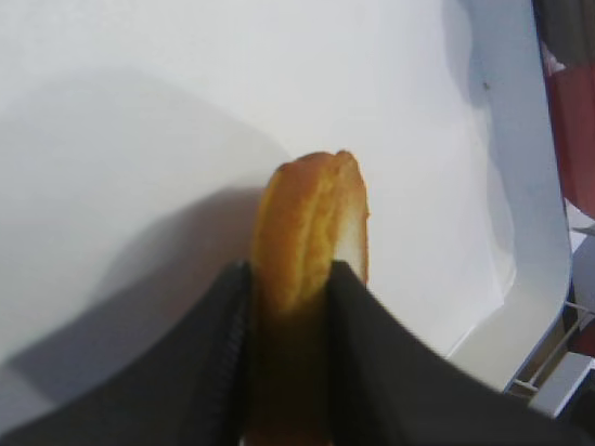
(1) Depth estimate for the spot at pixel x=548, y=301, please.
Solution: Estimated at 28.0cm.
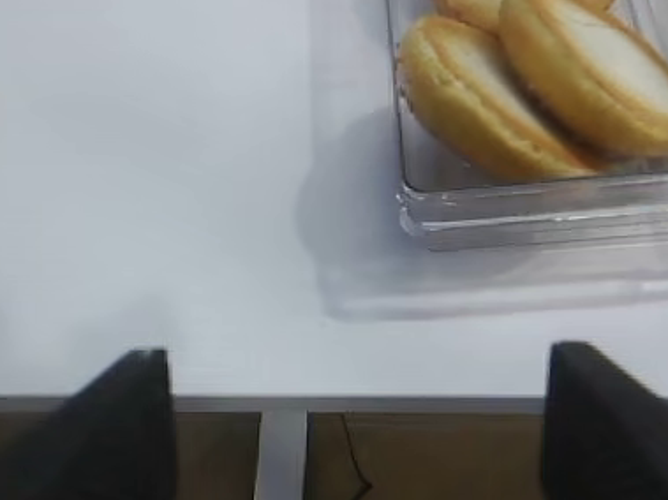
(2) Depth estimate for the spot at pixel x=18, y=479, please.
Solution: Estimated at 8.2cm.
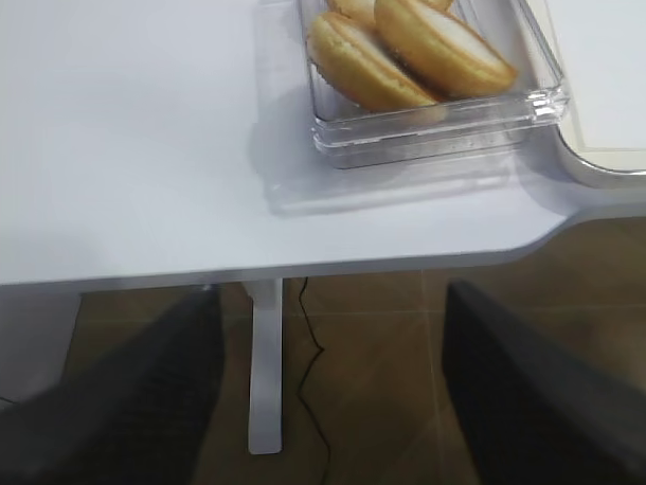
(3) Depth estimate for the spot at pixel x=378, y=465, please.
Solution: Estimated at 105.2cm.
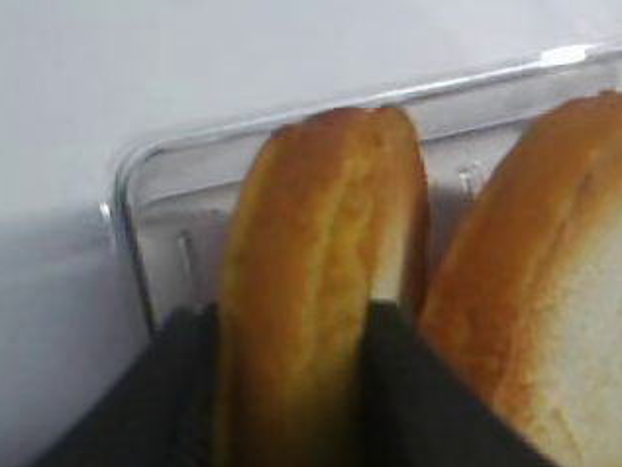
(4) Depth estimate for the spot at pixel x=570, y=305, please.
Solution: Estimated at 14.5cm.
